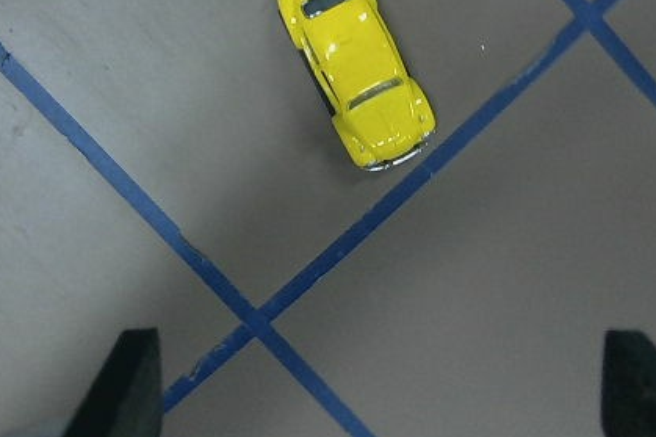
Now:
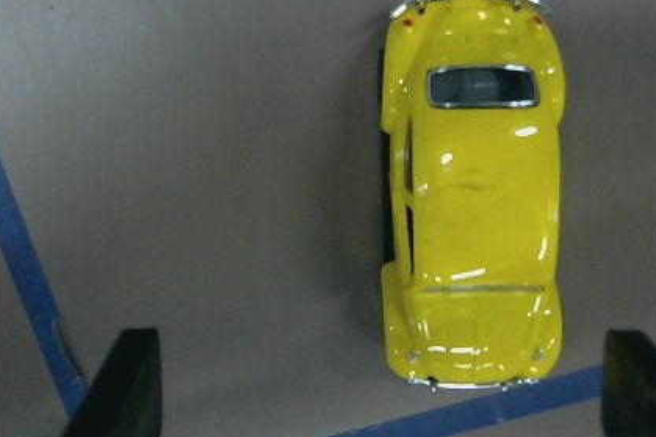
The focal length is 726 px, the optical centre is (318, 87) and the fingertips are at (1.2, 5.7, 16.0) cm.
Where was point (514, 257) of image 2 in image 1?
[379, 68]
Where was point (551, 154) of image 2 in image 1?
[373, 13]
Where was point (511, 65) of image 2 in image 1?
out of view
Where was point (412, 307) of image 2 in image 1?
[350, 123]
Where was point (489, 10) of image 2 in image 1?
out of view
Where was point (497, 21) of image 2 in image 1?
out of view
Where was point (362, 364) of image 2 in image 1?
[347, 177]
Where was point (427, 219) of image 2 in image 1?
[331, 70]
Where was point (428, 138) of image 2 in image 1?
[313, 33]
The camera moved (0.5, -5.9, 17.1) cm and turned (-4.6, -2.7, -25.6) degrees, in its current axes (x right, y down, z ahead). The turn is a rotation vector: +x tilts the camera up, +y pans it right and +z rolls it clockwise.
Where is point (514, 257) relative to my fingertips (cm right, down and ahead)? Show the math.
Same point in image 1: (379, 68)
Lens distortion: small
Without the rotation = (379, 68) rotated by (4.6, 2.7, 25.6) degrees = (428, 47)
Shift in y = 47 − 257 = -210 px
Pixels from centre = 47 − 87 = -40 px
Depth = (focal length × move down − pixels from centre × move ahead) ÷ shift = (726 × (-5.9) − (-40) × 17.1) ÷ (-210) = (-4283.4 − (-684)) ÷ (-210) = -3599.4 ÷ (-210) = 17.1 cm
Right of the camera = (x − centre x) × depth ÷ focal length = (514 − 318) × 17.1 ÷ 726 = 4.6 cm
Down from the camera = (y − centre y) × depth ÷ focal length = (257 − 87) × 17.1 ÷ 726 = 4.0 cm
From the fingertips = (right, down, depth) − fingertips = (4.6, 4.0, 17.1) − (1.2, 5.7, 16.0) = (3.4, -1.7, 1.1) cm
Between the fingers? maybe
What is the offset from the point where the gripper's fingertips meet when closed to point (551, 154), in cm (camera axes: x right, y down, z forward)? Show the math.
Same point in image 1: (373, 13)
Lens distortion: small
Without the rotation = (373, 13) rotated by (4.6, 2.7, 25.6) degrees = (447, -6)
Shift in y = -6 − 154 = -160 px
Pixels from centre = -6 − 87 = -93 px
Depth = (focal length × move down − pixels from centre × move ahead) ÷ shift = (726 × (-5.9) − (-93) × 17.1) ÷ (-160) = (-4283.4 − (-1590.3)) ÷ (-160) = -2693.1 ÷ (-160) = 16.8 cm
Right of the camera = (x − centre x) × depth ÷ focal length = (551 − 318) × 16.8 ÷ 726 = 5.4 cm
Down from the camera = (y − centre y) × depth ÷ focal length = (154 − 87) × 16.8 ÷ 726 = 1.6 cm
From the fingertips = (right, down, depth) − fingertips = (5.4, 1.6, 16.8) − (1.2, 5.7, 16.0) = (4.2, -4.1, 0.8) cm
Between the fingers? no
